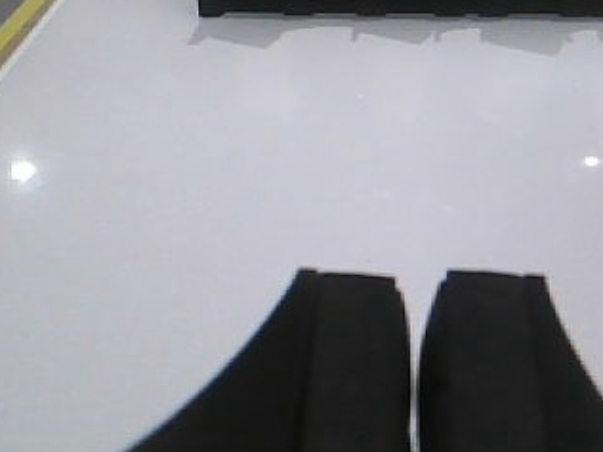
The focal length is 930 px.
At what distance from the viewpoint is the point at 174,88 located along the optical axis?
651 mm

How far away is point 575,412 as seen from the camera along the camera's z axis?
0.294ft

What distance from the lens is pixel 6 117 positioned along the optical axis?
2.104 ft

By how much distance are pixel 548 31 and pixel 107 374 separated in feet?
1.32

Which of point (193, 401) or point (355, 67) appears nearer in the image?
point (193, 401)

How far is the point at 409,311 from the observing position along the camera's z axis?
0.46 metres

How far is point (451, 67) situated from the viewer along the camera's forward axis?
64.1cm

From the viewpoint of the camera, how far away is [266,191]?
55.2 cm

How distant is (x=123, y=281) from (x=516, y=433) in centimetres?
43.4

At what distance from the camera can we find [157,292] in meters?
0.49

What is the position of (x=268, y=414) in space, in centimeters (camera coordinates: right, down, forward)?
(-0.3, 1.7, 8.9)

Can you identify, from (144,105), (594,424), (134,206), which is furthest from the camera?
(144,105)

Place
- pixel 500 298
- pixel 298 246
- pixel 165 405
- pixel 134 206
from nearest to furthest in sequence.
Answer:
pixel 500 298 → pixel 165 405 → pixel 298 246 → pixel 134 206

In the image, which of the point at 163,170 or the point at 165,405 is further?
the point at 163,170

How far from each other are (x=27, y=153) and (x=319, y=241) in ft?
0.68

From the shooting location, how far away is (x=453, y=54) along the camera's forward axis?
0.65 m

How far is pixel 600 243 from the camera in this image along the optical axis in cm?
48.8

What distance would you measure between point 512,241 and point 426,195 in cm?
6.2

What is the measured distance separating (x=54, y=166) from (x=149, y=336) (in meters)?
0.17

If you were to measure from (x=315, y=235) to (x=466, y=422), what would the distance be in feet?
1.41

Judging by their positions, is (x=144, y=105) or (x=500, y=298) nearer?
(x=500, y=298)

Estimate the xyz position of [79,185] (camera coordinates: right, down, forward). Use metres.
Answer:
(-0.129, -0.025, 0.573)

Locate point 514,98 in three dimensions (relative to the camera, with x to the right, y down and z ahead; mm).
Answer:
(140, -84, 604)
